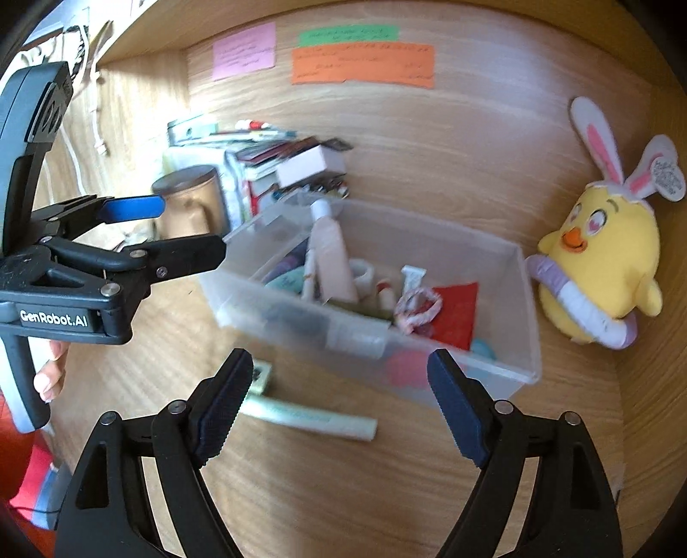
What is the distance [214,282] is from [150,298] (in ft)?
0.496

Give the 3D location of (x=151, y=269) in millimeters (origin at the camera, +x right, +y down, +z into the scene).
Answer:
(-75, -6, 87)

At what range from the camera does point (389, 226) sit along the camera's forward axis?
0.273 meters

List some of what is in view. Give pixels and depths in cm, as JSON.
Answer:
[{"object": "pale green tube", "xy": [309, 415], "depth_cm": 16.3}]

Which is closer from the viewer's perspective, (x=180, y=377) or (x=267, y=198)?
(x=180, y=377)

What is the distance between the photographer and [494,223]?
316mm

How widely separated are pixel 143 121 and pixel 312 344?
49.9 cm

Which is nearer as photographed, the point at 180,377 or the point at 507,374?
the point at 507,374

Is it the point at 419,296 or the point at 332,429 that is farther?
the point at 419,296

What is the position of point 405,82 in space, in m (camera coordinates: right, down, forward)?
(0.084, -0.255, 0.255)

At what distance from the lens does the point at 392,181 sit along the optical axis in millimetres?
350

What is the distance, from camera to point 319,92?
12.18 inches

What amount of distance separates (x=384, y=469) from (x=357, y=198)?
1.158 feet

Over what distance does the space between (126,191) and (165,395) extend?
1.307 feet

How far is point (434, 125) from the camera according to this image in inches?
10.93

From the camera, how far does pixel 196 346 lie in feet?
0.723

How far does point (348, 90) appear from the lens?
0.293 metres

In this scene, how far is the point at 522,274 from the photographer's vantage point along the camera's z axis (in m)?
0.187
